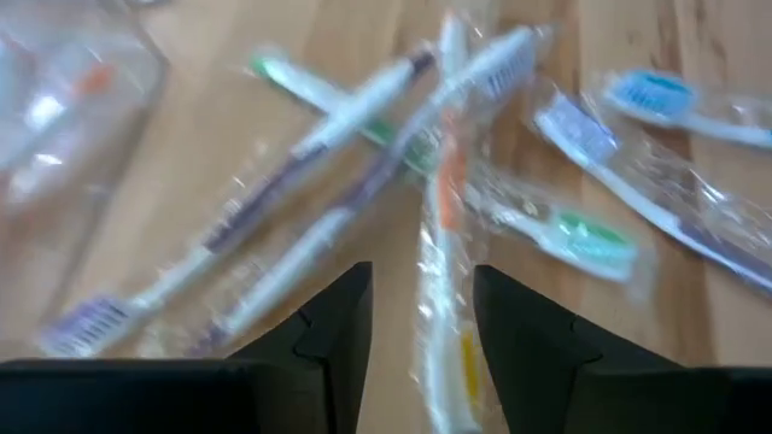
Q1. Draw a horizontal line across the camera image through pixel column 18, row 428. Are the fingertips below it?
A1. No.

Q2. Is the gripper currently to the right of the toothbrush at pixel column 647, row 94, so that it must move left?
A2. no

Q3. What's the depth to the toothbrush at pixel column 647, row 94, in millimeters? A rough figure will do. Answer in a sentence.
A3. The toothbrush at pixel column 647, row 94 lies at roughly 151mm from the camera.

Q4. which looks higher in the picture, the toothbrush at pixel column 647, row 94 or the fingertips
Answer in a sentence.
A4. In the picture, the toothbrush at pixel column 647, row 94 appears higher than the fingertips.

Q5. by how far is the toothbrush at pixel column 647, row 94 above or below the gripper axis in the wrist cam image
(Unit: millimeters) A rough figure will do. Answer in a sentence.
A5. Looking through the wrist camera, the vertical separation between the gripper's forward line and the toothbrush at pixel column 647, row 94 is 50mm up.

